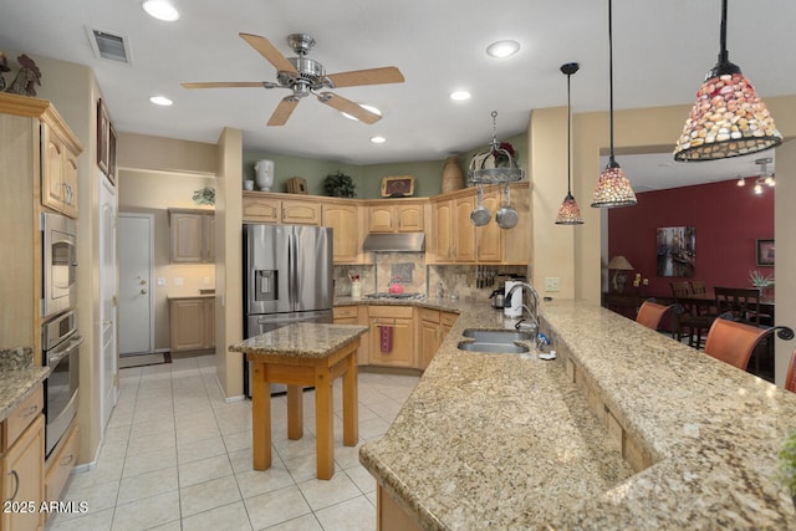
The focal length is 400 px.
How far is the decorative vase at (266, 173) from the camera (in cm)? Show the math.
Edges: (268, 159), (263, 190)
True size ≈ 34.8 cm
Size in the image = √((268 - 263)² + (190 - 159)²) = 31 px
Distance from the camera = focal length · true size / size in the image = 400 · 34.8 / 31 = 449.0 cm
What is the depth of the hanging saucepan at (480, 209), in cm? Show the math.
Edges: (477, 186), (488, 223)
True size ≈ 36.4 cm
Size in the image = √((488 - 477)² + (223 - 186)²) = 39 px
Distance from the camera = focal length · true size / size in the image = 400 · 36.4 / 39 = 373.3 cm
